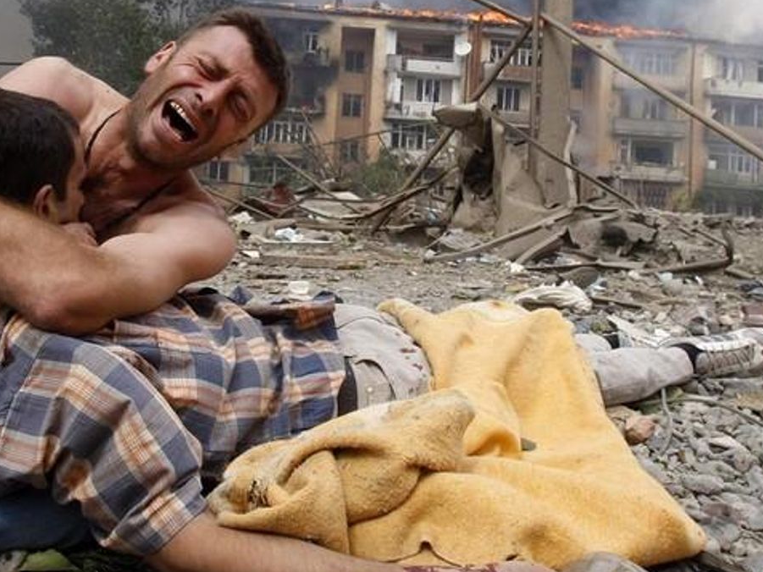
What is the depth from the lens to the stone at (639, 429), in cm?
216.8
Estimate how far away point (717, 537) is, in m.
1.693
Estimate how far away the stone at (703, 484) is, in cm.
191.2
